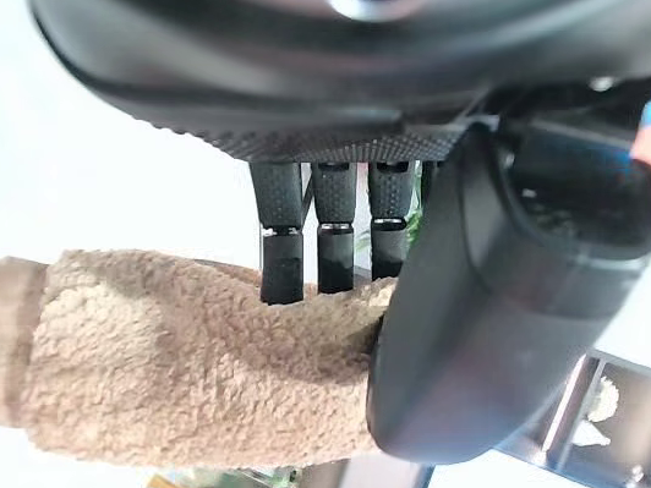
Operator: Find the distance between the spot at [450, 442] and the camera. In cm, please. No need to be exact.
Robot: Roughly 7 cm from the viewpoint.
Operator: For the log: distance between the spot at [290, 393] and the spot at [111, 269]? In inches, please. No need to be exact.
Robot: Somewhere around 3 in.
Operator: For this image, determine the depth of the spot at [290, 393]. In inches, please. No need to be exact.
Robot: It's roughly 4 in from the lens.
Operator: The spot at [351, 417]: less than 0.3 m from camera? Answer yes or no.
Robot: yes
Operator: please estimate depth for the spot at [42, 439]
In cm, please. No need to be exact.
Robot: The camera is 11 cm from the spot at [42, 439].
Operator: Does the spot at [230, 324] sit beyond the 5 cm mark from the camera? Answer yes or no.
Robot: yes
